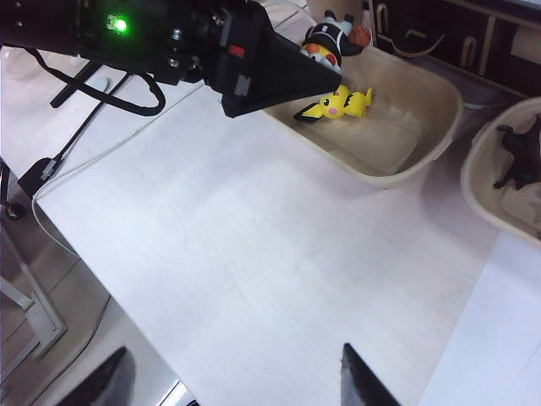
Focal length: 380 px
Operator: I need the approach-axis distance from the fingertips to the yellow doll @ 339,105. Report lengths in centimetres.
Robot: Roughly 30.5 centimetres
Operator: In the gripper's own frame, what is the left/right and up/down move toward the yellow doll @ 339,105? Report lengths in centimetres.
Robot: Right by 6.4 centimetres and down by 3.3 centimetres
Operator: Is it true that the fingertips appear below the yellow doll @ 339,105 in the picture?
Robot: Yes
